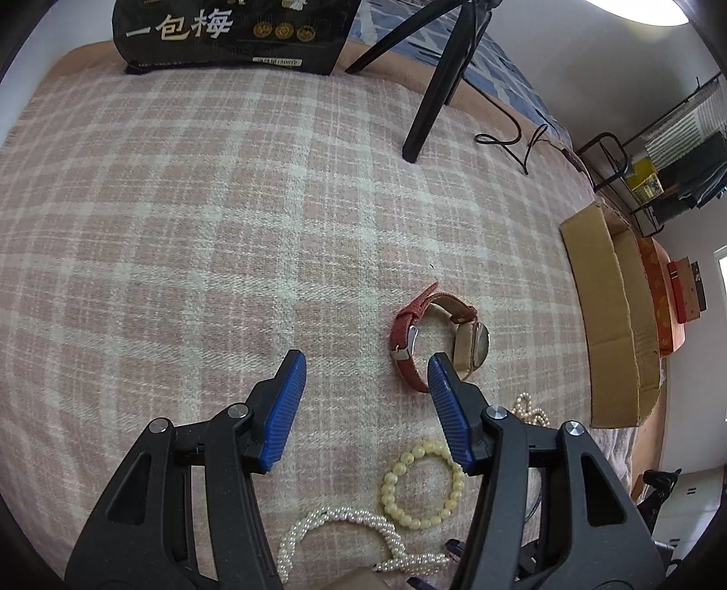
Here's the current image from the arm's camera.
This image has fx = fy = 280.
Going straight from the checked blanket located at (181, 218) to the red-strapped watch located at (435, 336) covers 170 millimeters.
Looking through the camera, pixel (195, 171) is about 144 millimeters away.
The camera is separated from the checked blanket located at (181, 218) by 134 millimeters.
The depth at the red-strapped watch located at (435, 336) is 170 millimeters.
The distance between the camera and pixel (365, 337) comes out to 153 millimeters.
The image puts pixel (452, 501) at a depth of 137 millimeters.
